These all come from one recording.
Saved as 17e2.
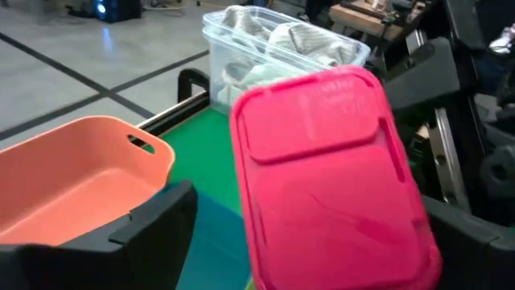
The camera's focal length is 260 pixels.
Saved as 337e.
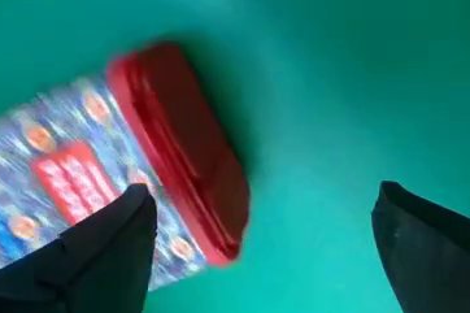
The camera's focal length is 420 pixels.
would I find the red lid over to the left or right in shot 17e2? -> Right.
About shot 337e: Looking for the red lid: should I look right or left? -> Left.
